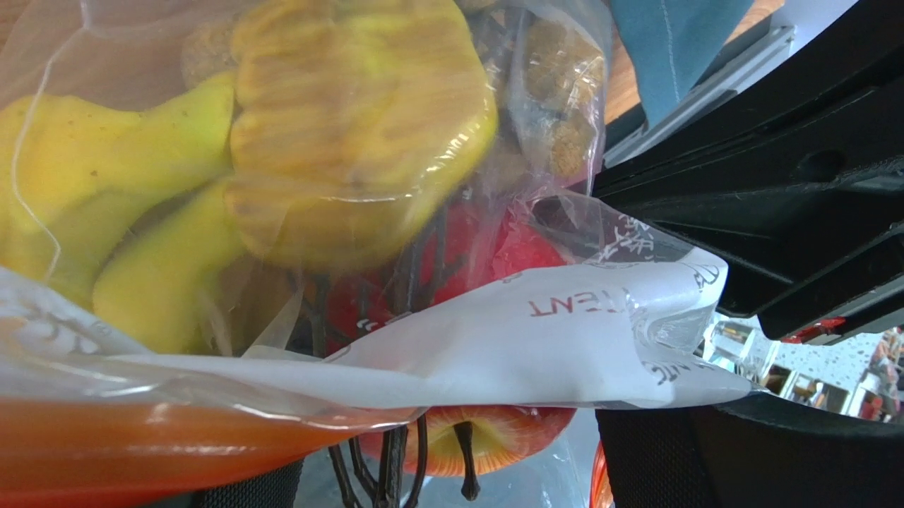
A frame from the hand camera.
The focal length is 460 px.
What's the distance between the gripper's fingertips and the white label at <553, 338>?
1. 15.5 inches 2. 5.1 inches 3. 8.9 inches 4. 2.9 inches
4
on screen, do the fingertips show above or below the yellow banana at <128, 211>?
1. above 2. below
2
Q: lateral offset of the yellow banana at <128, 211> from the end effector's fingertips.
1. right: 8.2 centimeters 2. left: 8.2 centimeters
2
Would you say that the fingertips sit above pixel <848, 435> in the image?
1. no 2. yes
2
